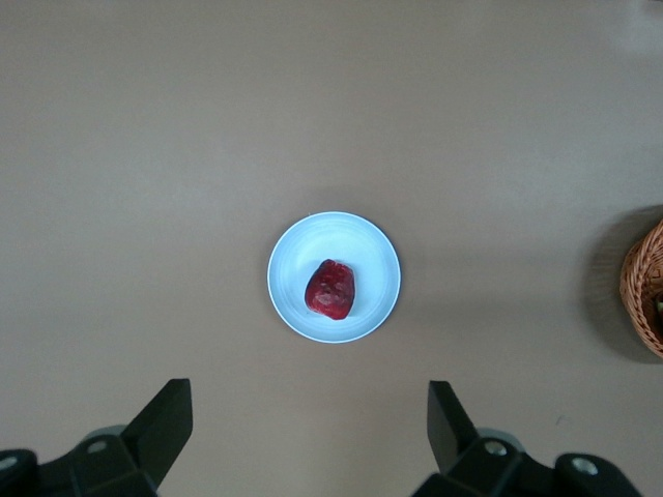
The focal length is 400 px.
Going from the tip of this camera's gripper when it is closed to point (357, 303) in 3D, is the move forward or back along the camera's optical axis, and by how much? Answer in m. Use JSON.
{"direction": "forward", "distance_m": 0.455}

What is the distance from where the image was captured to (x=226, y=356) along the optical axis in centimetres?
64.2

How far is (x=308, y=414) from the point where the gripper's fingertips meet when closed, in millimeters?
525

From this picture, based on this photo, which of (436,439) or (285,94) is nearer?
(436,439)

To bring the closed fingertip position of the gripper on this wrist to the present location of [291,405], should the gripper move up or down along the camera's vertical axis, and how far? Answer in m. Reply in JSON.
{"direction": "down", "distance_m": 0.184}

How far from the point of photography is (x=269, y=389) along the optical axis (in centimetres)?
64.6

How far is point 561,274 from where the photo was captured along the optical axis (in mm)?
623

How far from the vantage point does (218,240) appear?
0.625 metres

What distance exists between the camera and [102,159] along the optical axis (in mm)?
616

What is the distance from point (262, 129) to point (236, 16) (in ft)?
0.563

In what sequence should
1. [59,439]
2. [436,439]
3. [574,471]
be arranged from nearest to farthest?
[574,471] < [436,439] < [59,439]

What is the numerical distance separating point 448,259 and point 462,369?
178 mm

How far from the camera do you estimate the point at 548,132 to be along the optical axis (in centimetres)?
60.5

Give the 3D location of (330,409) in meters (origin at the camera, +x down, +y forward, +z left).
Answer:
(0.253, 0.648, 0.006)

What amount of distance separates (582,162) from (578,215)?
0.082 m

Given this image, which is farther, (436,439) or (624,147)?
(624,147)

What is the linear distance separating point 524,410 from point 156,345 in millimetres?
602

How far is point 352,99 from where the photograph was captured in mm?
604

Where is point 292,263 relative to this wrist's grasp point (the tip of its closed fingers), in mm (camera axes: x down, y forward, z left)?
(-46, 451, 54)

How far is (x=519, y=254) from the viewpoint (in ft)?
2.039

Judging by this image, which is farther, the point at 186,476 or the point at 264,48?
the point at 186,476

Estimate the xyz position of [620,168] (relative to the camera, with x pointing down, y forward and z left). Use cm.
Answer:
(-12.9, 60.7, -43.6)

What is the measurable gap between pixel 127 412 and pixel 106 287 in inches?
8.25

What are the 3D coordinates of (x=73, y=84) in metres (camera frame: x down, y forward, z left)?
(-0.257, 0.606, 0.399)

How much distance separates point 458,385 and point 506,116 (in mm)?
425

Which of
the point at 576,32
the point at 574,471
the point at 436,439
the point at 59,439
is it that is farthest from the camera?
the point at 59,439

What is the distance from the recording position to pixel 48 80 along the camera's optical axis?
23.85 inches
